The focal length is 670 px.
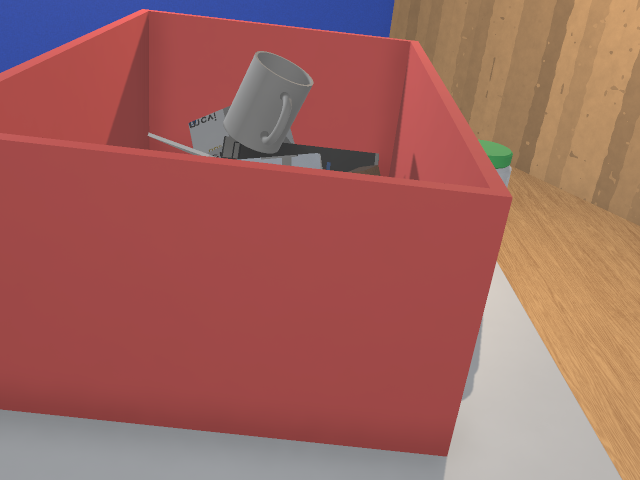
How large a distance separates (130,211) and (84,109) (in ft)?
1.15

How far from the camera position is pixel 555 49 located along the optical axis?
3619 millimetres

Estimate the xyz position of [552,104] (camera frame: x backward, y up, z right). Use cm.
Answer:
(-368.8, 75.0, 128.7)

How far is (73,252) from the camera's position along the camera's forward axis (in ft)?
1.49

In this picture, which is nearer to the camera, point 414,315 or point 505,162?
point 414,315

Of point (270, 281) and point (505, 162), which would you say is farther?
point (505, 162)

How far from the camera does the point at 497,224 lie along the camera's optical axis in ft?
1.42

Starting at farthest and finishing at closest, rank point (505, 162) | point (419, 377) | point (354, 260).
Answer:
point (505, 162)
point (419, 377)
point (354, 260)

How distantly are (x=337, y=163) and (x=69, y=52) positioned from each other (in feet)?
1.11

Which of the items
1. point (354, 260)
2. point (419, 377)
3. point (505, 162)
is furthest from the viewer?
point (505, 162)

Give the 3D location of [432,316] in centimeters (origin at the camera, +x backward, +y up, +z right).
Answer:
(-46.5, -5.3, 7.9)

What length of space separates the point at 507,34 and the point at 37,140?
3857mm

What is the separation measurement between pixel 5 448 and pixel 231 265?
0.704 ft

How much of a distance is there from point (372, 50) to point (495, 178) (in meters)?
0.56

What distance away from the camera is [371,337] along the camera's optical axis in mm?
475

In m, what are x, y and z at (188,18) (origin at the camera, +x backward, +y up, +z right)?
(-0.950, 0.316, -0.188)

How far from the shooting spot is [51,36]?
3.64m

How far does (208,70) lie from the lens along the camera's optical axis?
38.62 inches

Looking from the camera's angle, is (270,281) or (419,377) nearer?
(270,281)

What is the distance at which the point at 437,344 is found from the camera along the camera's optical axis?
1.560ft

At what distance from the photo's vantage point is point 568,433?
22.09 inches

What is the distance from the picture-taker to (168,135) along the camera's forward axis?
3.367ft

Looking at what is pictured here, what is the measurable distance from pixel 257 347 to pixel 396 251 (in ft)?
0.41
